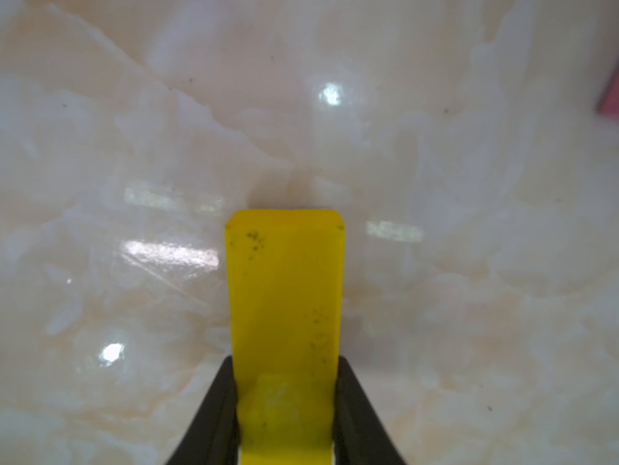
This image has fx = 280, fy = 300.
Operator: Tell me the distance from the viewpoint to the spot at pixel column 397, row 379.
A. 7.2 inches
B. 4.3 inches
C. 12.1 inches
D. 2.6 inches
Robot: B
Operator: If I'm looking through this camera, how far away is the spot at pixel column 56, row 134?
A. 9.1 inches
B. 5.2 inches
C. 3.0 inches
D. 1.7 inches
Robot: C
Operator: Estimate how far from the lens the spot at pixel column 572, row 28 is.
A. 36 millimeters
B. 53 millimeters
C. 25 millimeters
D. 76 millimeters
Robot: D
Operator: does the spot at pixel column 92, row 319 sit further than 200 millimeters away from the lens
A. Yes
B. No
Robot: B
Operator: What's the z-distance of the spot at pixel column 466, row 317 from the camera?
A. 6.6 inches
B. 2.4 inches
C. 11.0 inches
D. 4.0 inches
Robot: D
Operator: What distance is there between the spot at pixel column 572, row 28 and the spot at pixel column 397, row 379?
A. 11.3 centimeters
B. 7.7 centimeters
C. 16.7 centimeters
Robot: A
